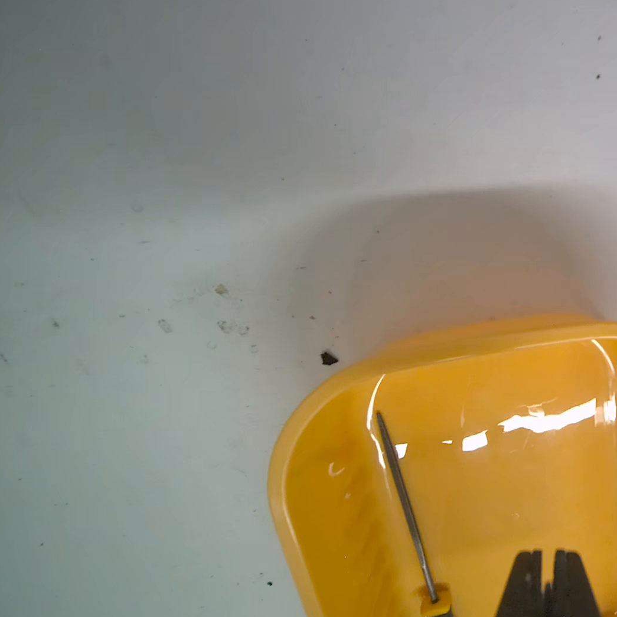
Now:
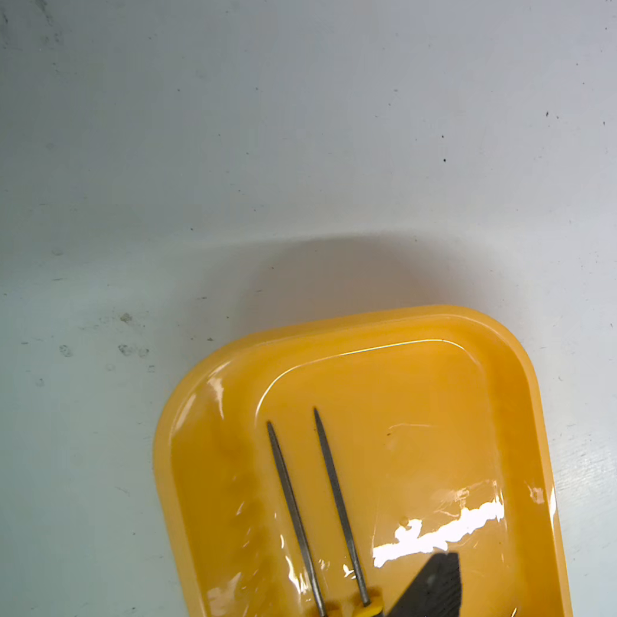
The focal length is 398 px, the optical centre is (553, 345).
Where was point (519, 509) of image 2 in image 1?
out of view
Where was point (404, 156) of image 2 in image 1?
[543, 71]
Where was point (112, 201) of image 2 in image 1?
[187, 141]
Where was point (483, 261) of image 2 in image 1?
out of view
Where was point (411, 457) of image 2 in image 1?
[526, 456]
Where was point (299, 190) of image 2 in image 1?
[407, 124]
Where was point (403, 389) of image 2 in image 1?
[523, 383]
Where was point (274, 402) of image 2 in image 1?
[384, 391]
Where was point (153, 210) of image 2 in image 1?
[236, 153]
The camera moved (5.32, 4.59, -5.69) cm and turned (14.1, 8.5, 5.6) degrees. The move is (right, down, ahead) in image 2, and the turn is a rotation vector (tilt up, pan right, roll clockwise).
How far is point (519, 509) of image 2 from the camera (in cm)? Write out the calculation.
Same point in image 1: out of view, so can't triangulate
Estimated depth ≈ 26.9 cm
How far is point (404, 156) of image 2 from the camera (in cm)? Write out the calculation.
Same point in image 1: (543, 71)
Lens distortion: small, but non-square pixels can throw off triangulation
Estimated depth ≈ 24.9 cm
